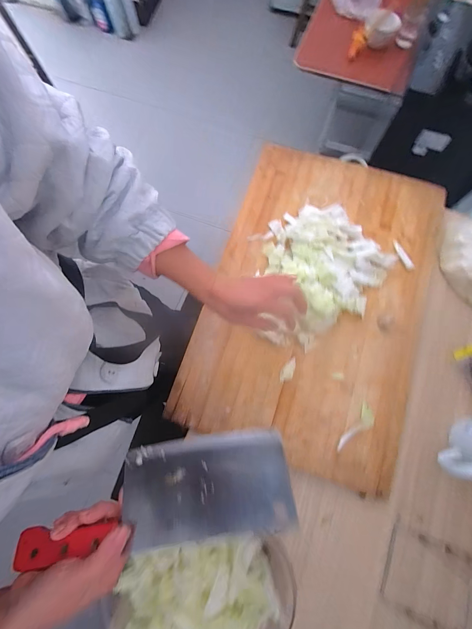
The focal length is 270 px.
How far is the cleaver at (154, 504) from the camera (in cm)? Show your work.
Opposite edges: (19, 535), (293, 492)
Actual size ~ 27.8 cm
Apparent size = sqrt((293 - 19)**2 + (535 - 492)**2) = 277 px
Distance from the camera = focal length * actual size / apparent size = 270 * 27.8 / 277 = 27.1 cm
